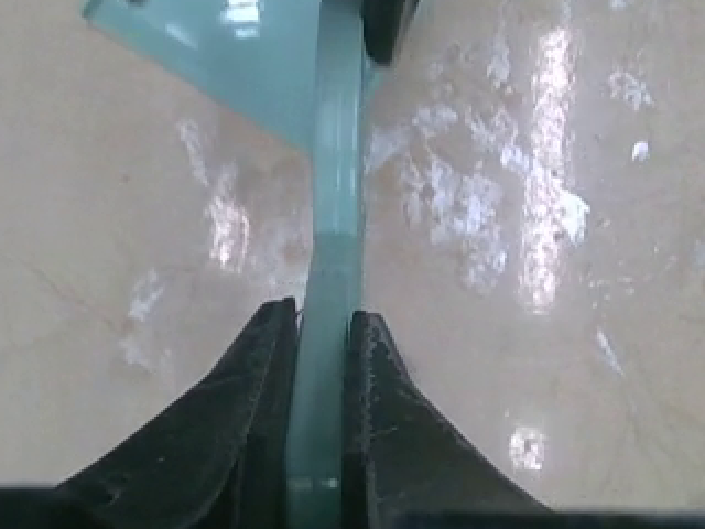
Can you tell how far the point at [404, 417] is from the camera in centimeters? 9.7
i need the depth for the point at [664, 389]
In centimeters, please. 42.7
Please verify whether the lens is less than 80 centimeters from the point at [265, 212]. True or false? True
Tell me the distance from the viewpoint to the point at [111, 177]. In centimeters, please. 41.4
how far between the point at [111, 177] and the point at [53, 230]
In centimeters, please. 3.7
